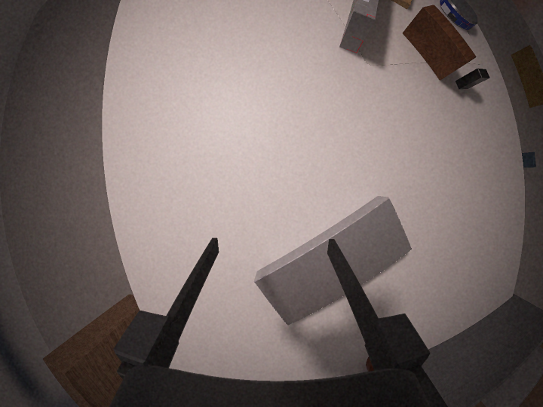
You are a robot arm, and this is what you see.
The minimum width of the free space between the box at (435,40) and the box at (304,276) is 217mm.
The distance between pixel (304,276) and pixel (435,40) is 359mm.
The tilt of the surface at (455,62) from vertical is 0 degrees.
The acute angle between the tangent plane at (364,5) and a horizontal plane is 0 degrees.
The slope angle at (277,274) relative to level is 1 degree.
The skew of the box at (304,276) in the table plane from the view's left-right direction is 33 degrees.
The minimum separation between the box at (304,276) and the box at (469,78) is 244mm.
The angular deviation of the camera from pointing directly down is 6 degrees.
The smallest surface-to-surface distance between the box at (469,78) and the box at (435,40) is 16mm.
